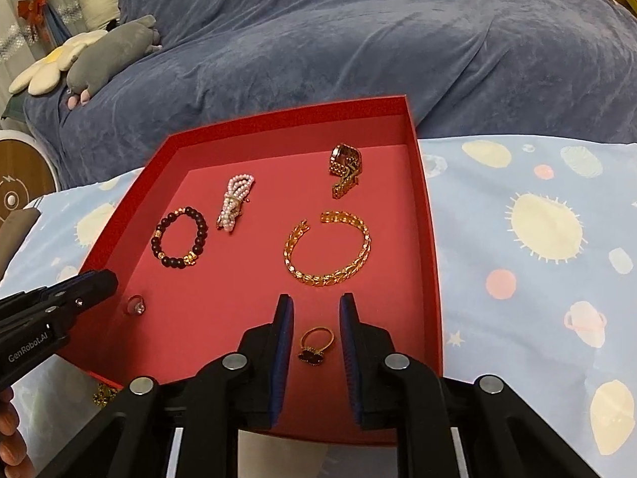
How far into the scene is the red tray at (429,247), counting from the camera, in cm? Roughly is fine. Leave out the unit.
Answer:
14
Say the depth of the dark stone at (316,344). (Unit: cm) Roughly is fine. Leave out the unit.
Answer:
16
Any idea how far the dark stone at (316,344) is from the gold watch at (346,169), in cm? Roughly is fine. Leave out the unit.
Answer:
14
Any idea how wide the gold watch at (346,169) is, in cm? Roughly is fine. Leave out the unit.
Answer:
3
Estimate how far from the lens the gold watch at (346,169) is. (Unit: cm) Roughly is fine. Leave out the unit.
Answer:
24
